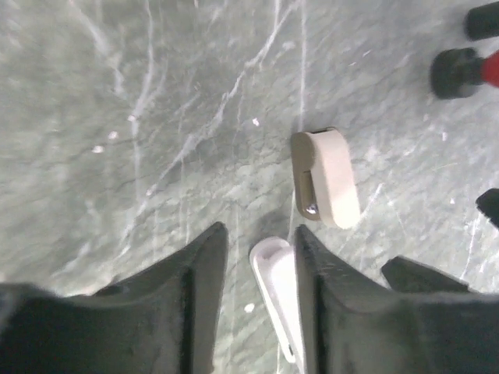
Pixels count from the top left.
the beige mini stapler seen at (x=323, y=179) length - 6 cm.
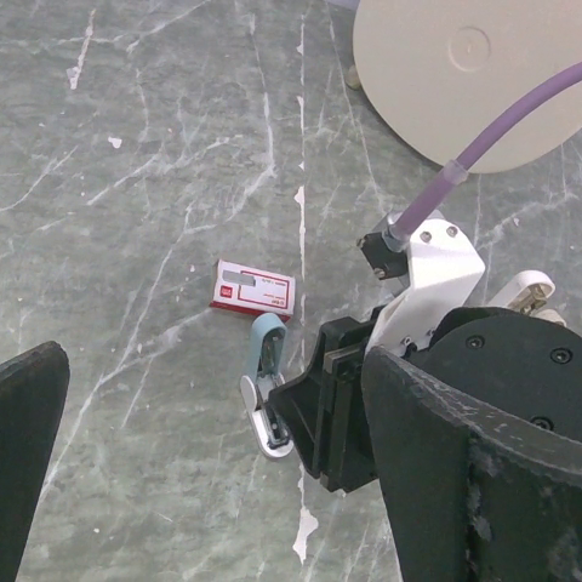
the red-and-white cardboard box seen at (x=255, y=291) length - 7 cm.
